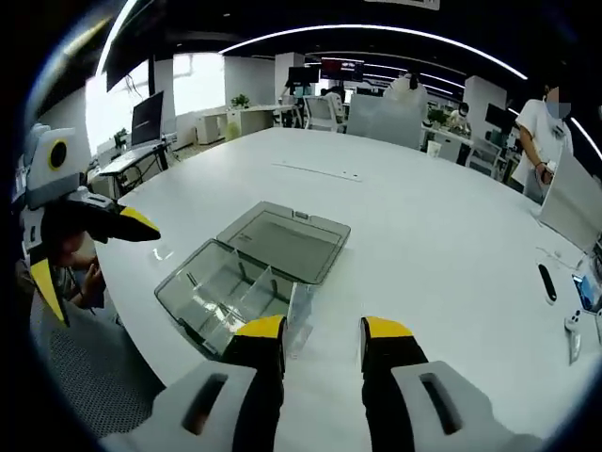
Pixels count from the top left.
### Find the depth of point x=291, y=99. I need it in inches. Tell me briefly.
Maybe 151 inches.

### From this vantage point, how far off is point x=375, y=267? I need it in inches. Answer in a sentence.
It's about 11 inches away.

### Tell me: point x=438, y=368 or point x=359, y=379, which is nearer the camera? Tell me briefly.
point x=438, y=368

